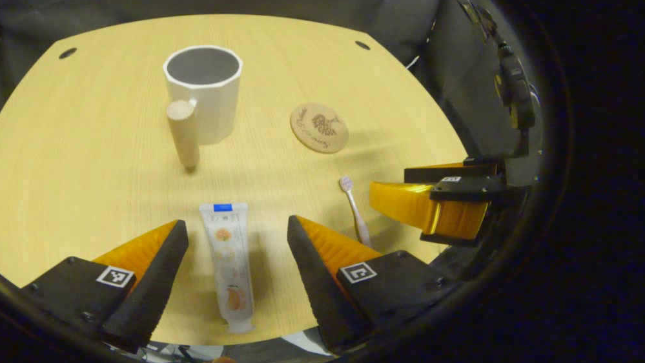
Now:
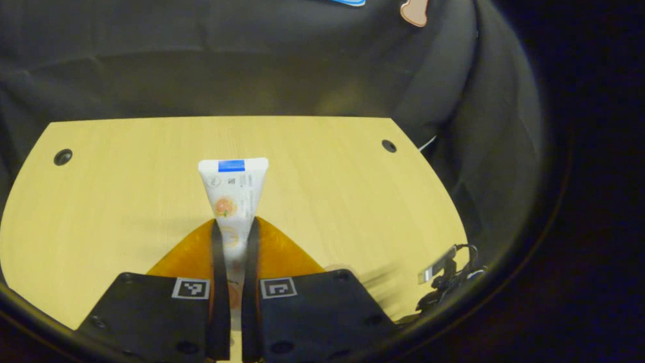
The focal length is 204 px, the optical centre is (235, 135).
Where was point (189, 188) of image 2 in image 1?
[180, 49]
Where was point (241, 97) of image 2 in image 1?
[224, 3]
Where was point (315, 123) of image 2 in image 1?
[290, 23]
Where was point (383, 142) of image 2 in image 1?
[357, 42]
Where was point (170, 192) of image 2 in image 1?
[164, 52]
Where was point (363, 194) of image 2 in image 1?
[336, 62]
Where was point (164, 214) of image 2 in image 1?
[157, 63]
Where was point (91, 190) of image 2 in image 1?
[93, 65]
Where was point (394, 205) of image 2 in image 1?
[370, 77]
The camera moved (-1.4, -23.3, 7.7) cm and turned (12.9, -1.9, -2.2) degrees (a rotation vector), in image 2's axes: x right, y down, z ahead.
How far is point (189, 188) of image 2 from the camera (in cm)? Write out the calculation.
Same point in image 1: (180, 49)
Lens distortion: too large to triangulate
Depth by eye ~ 36.2 cm
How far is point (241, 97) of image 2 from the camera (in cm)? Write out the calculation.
Same point in image 1: (224, 3)
Lens distortion: too large to triangulate
Depth by eye ~ 54.3 cm
